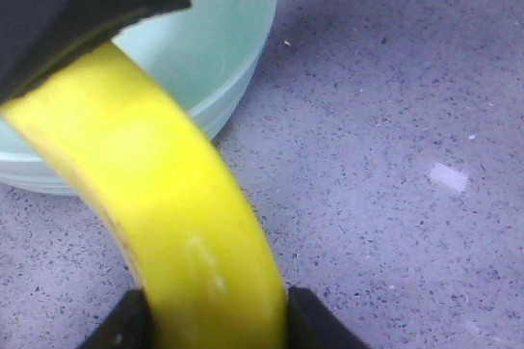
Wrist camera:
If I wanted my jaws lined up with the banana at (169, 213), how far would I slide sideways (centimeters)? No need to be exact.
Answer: 1 left
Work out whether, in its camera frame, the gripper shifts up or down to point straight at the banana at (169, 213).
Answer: up
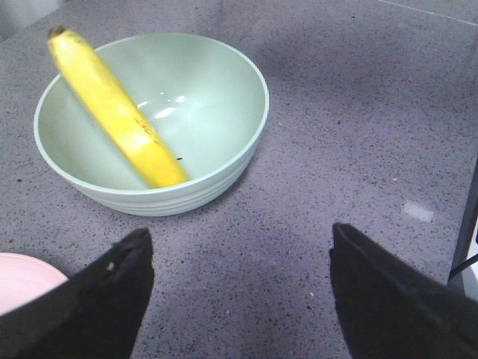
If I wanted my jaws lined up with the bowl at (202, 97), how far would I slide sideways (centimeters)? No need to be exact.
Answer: 4 left
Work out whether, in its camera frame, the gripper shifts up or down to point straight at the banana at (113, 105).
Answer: up
